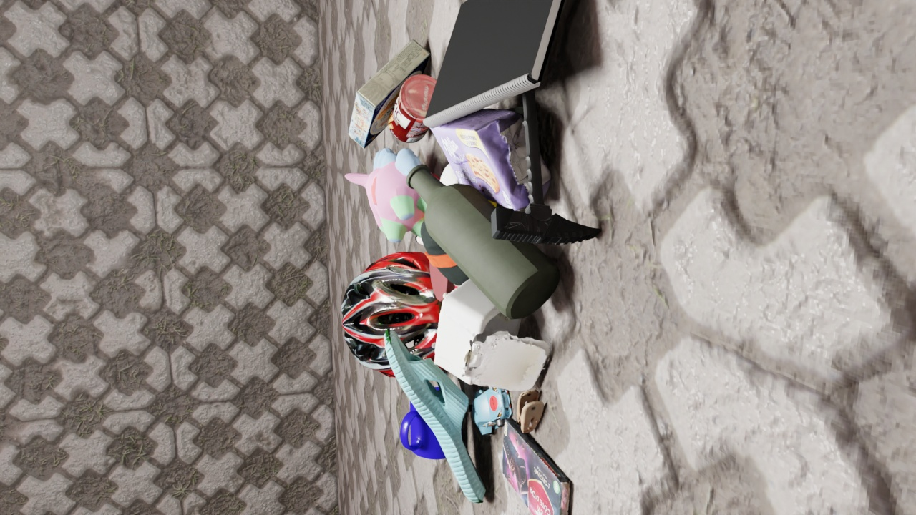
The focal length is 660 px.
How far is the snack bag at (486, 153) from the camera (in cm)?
71.5
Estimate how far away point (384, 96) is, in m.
1.077
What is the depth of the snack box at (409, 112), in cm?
103.7
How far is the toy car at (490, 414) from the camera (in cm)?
84.9
